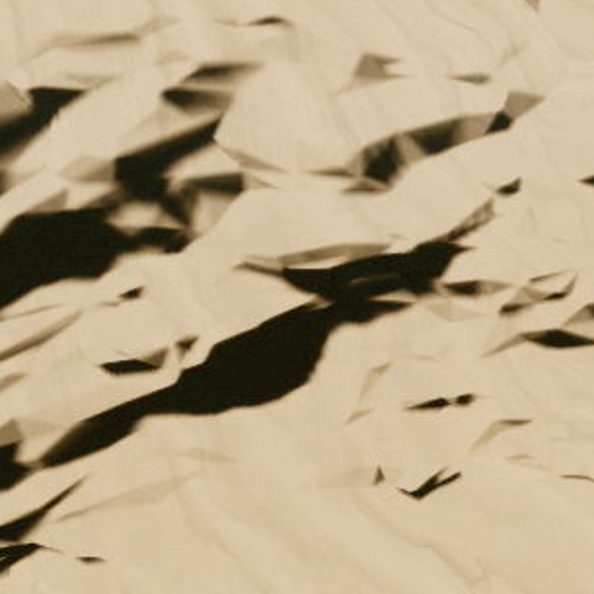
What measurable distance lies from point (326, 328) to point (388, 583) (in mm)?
5537

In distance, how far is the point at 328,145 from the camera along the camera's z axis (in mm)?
11475

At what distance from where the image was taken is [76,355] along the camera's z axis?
42.6 feet

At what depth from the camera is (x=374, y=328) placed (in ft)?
42.5

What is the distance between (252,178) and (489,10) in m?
6.64

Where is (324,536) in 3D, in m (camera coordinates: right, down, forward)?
(0.65, 5.20, 13.23)

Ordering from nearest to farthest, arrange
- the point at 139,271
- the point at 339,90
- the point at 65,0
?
the point at 65,0
the point at 339,90
the point at 139,271

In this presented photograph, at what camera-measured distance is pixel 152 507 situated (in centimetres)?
1376

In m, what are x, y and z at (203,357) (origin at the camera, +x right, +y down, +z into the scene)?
(-1.76, 1.22, 12.53)

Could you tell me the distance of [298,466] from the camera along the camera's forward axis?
44.4 ft

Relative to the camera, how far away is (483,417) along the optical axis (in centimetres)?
1289

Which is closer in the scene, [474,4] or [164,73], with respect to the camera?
[164,73]

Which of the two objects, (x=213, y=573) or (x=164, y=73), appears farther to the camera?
(x=213, y=573)

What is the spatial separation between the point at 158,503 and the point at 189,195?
667 cm

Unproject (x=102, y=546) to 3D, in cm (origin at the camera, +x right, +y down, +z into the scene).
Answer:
(-410, 540, 1374)

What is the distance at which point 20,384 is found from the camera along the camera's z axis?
12.9 m

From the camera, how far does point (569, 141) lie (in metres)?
12.6

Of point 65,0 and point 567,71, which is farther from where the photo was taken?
point 567,71

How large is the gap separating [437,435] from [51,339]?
26.7ft

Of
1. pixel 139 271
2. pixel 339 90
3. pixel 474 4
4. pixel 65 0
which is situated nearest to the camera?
pixel 65 0

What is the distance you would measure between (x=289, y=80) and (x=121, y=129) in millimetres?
2982

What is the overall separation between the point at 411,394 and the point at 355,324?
1951mm

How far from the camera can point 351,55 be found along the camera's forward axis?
11828mm
